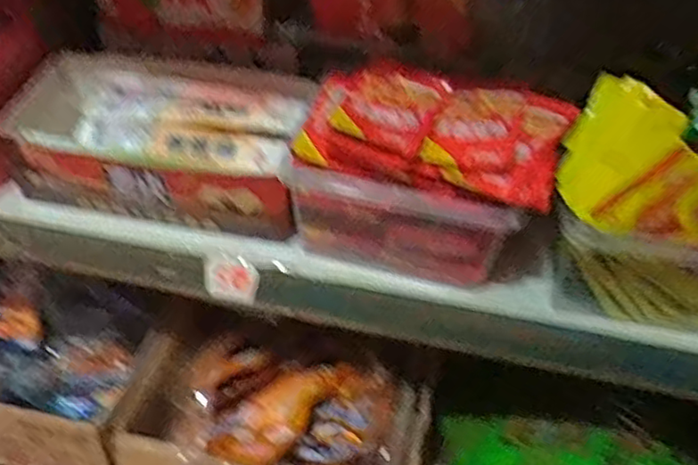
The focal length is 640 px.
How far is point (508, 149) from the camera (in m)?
0.472
